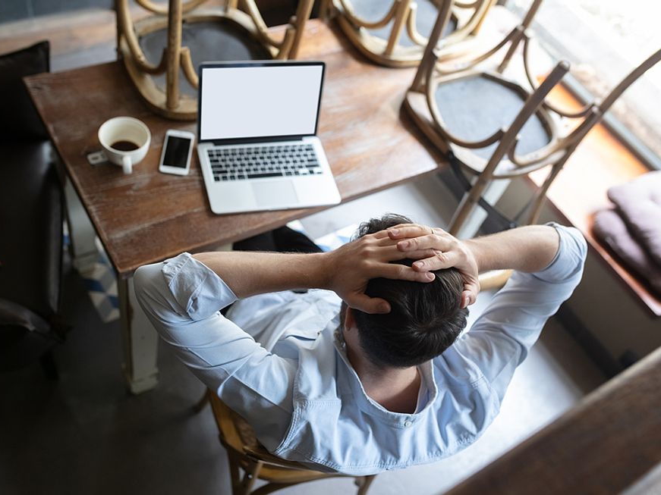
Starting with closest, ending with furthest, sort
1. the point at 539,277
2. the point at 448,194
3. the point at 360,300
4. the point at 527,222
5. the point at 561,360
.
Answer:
the point at 360,300 → the point at 539,277 → the point at 527,222 → the point at 561,360 → the point at 448,194

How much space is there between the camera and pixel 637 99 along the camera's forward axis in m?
2.37

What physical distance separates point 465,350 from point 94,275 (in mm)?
1420

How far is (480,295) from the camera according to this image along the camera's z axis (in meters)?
2.29

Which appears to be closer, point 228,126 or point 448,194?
point 228,126

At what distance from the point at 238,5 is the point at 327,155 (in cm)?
94

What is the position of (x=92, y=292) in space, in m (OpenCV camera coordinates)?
(-0.81, 0.16, 2.04)

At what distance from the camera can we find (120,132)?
58.5 inches

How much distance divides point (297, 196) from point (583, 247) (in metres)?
0.67

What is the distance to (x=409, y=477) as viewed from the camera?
1871 millimetres

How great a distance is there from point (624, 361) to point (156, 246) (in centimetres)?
175

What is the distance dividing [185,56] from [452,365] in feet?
3.19

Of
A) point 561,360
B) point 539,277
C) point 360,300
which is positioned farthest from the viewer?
point 561,360

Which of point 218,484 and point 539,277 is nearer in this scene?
point 539,277

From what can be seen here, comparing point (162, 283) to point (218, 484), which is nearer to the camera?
point (162, 283)

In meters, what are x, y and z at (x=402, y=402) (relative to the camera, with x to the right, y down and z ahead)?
(0.13, 0.28, 1.10)

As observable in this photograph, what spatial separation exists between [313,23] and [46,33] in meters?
1.53

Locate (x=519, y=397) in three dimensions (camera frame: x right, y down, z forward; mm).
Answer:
(665, 529, 2139)

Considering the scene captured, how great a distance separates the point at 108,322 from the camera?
1.99m

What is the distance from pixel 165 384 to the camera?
1908 mm

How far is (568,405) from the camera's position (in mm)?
2147

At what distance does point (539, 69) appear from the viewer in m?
2.42

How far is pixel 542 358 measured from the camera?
226 cm
